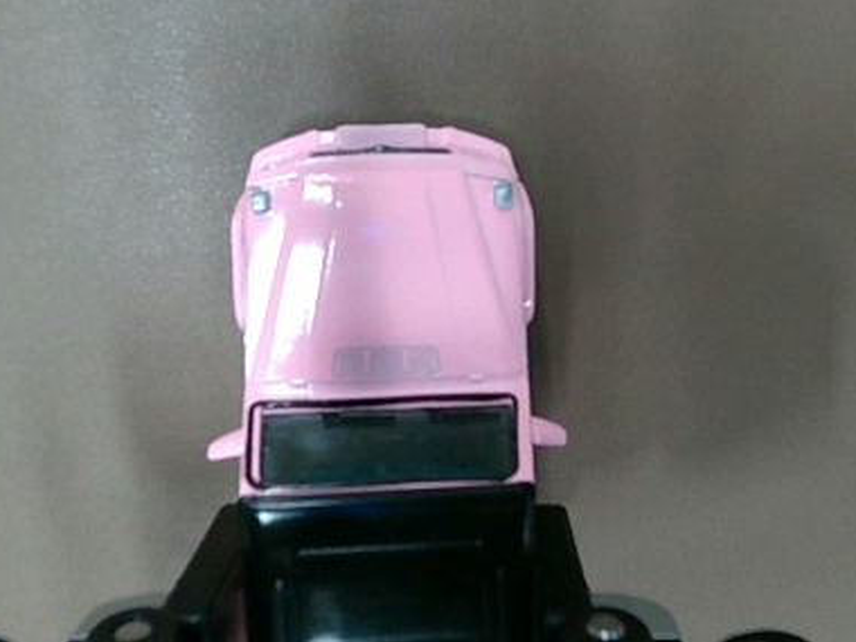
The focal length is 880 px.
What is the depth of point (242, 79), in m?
0.159
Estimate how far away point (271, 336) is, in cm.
13.3
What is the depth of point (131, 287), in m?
0.164
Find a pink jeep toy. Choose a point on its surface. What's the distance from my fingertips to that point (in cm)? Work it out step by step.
Where the fingertips would meet: pixel (391, 549), depth ~ 16.4 cm
Pink jeep toy: pixel (381, 237), depth ~ 13.4 cm
Ahead = object depth - fingertip depth = 13.4 - 16.4 = -3.0 cm
Right of the fingertips ~ 0.0 cm
Down from the fingertips ~ -5.9 cm
Total distance = sqrt(ahead**2 + right**2 + down**2) = sqrt((-3.0)**2 + 0.0**2 + (-5.9)**2) = 6.6 cm
